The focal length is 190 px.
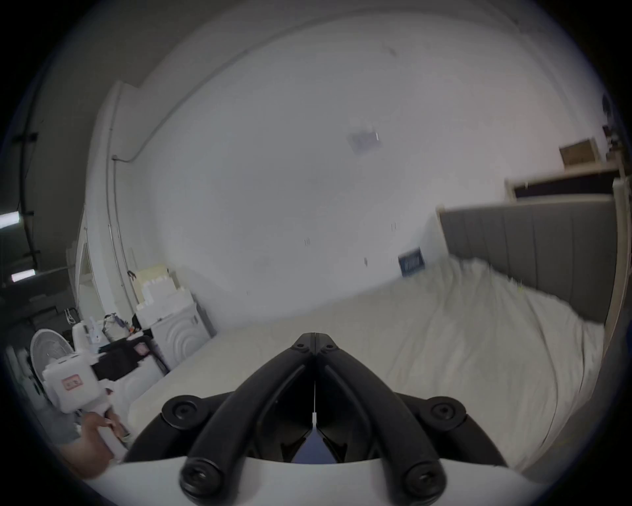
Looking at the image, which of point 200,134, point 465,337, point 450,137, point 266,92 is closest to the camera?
point 465,337

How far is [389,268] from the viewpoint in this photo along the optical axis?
1249 millimetres

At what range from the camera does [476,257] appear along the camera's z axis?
69.5 centimetres

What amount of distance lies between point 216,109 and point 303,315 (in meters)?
2.059

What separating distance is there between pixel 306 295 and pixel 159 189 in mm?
2016

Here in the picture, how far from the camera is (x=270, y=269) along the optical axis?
1.417 metres

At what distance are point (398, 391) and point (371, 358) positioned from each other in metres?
0.182

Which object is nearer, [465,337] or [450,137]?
[465,337]

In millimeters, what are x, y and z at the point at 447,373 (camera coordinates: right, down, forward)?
(342, 313, 341)

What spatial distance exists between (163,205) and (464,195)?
2846 mm

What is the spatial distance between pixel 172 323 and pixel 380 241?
1752 mm

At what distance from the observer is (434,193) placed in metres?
1.117

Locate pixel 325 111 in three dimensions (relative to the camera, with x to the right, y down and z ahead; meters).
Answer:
(0.072, -1.081, 1.164)

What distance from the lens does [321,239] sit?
131.4 centimetres

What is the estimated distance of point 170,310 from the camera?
4.061 feet

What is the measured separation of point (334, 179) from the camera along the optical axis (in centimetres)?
123.8

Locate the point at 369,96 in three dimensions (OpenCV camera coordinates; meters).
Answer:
(0.412, -1.225, 1.079)

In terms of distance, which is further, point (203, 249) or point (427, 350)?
point (203, 249)

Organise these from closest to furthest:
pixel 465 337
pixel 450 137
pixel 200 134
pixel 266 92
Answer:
pixel 465 337 < pixel 450 137 < pixel 266 92 < pixel 200 134

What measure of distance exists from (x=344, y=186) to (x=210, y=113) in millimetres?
1567

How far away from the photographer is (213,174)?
1.408 meters

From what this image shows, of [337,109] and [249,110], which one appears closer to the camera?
[337,109]

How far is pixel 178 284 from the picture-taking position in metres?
1.662
